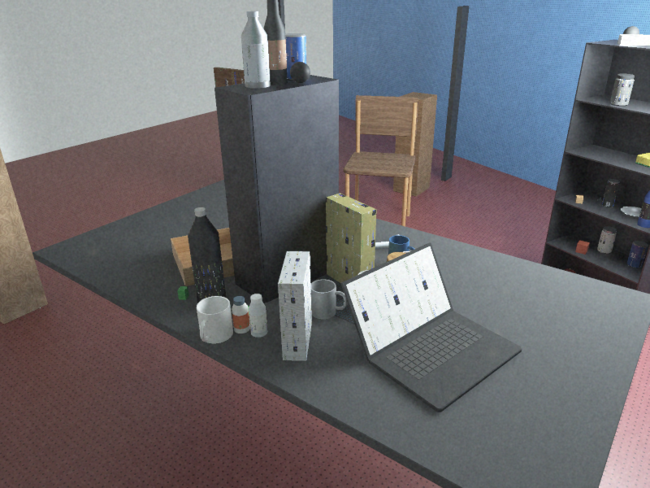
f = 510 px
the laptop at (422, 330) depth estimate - 143 centimeters
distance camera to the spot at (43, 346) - 247 centimeters
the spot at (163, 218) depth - 216 centimeters
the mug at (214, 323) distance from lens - 138 centimeters
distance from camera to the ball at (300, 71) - 141 centimeters
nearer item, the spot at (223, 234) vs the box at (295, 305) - The box at (295, 305)
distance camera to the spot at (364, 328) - 133 centimeters
